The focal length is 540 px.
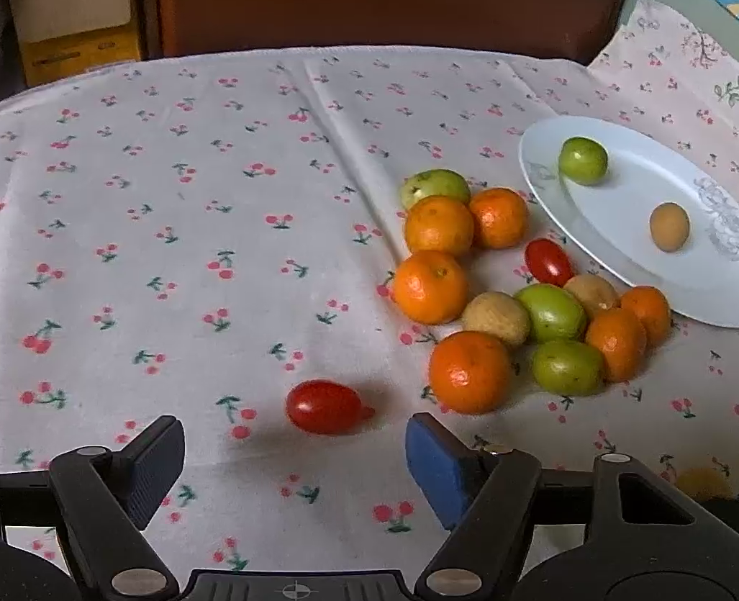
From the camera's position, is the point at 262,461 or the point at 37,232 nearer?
the point at 262,461

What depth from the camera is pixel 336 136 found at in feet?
1.061

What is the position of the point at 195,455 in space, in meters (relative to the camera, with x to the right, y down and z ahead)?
(-0.059, 0.054, 0.173)

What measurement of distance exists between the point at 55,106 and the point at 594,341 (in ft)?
1.170

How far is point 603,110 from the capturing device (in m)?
0.437

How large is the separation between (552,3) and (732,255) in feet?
0.943

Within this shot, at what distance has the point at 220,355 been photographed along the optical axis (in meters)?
0.203

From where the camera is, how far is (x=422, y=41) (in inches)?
17.02

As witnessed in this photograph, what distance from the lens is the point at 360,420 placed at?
195 millimetres

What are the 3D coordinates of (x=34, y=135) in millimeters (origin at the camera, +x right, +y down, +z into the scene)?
(-211, -107, 283)

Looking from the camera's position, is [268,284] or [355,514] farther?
[268,284]

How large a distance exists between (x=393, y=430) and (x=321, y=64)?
0.299m

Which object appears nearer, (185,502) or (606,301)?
(185,502)

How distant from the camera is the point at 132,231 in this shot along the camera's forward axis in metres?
0.241

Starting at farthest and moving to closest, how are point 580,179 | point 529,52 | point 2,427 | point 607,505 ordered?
1. point 529,52
2. point 580,179
3. point 2,427
4. point 607,505

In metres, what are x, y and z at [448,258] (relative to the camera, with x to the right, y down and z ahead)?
(0.034, -0.018, 0.227)

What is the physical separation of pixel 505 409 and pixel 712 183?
30.0 centimetres

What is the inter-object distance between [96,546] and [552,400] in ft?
0.621

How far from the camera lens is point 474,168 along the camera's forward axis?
325 mm

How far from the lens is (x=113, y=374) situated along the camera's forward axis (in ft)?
0.613

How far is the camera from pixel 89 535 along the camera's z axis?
65mm

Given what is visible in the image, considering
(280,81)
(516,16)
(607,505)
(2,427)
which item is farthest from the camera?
(516,16)

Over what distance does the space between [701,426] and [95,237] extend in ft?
0.998
